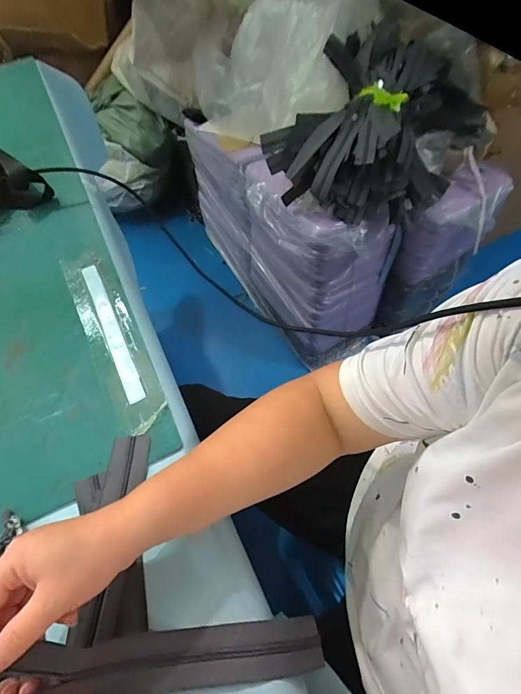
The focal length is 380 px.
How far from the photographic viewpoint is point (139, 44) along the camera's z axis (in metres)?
1.110

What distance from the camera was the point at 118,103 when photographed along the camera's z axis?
130.7cm

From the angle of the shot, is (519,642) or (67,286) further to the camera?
(67,286)

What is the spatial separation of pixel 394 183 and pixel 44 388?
0.775m

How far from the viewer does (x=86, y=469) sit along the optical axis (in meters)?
0.385

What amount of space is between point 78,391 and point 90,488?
0.361 ft

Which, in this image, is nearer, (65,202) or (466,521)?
(466,521)

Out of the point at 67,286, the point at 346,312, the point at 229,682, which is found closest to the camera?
the point at 229,682

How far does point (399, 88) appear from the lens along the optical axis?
809 millimetres

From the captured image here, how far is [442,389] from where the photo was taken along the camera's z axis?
0.270m

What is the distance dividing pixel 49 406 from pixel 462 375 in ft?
1.337

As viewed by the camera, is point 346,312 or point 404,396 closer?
point 404,396

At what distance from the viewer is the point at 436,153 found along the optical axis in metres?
0.880

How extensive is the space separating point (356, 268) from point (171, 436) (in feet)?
2.382

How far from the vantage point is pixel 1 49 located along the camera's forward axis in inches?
47.46

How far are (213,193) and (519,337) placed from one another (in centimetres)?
120.0

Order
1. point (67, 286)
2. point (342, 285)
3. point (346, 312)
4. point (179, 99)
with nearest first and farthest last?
point (67, 286), point (342, 285), point (346, 312), point (179, 99)

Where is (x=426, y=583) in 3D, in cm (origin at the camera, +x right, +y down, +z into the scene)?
(12.4, 17.7, 28.1)

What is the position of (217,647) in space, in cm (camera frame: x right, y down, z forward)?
(-3.5, 24.8, 31.0)

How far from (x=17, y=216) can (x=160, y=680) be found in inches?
23.43

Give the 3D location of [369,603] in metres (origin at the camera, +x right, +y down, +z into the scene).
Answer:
(0.114, 0.268, 0.392)

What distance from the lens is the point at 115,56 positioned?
3.903 ft

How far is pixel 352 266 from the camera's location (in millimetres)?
949
